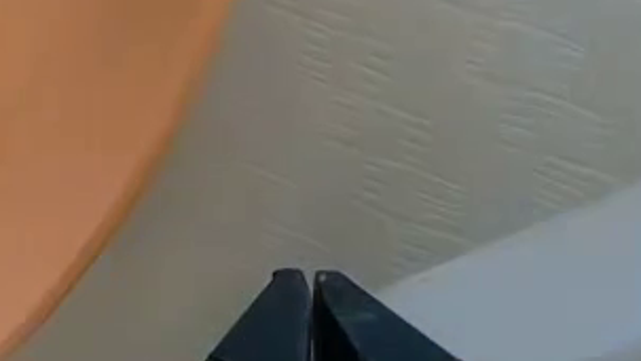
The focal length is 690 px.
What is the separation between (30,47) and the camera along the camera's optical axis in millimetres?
121

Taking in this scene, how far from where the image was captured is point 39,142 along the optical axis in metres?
0.121

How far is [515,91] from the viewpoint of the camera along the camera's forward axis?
0.403ft

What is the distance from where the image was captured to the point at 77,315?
0.142 meters

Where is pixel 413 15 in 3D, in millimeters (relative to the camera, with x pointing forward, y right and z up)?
(121, 16, 29)

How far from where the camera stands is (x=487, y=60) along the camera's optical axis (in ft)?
0.400

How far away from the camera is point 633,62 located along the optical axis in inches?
4.72

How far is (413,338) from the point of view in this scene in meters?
0.081

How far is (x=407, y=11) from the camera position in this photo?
0.121 m

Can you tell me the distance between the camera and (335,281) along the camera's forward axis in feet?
0.329
